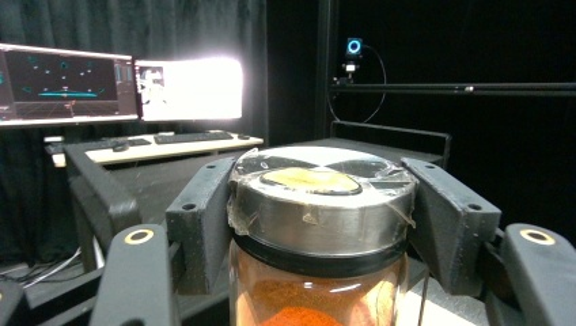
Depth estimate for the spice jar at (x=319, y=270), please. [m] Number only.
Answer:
0.08
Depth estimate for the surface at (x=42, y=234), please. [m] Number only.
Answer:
1.57
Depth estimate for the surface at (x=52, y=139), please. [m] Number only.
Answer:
1.45
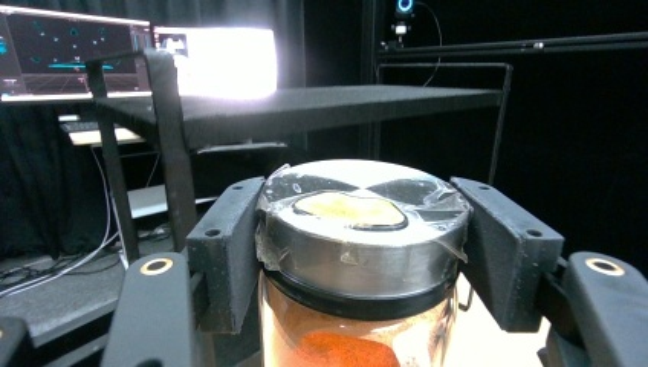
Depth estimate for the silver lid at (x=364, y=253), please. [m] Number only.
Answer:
0.07
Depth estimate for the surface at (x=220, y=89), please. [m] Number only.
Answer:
1.81
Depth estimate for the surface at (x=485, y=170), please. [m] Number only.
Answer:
1.15
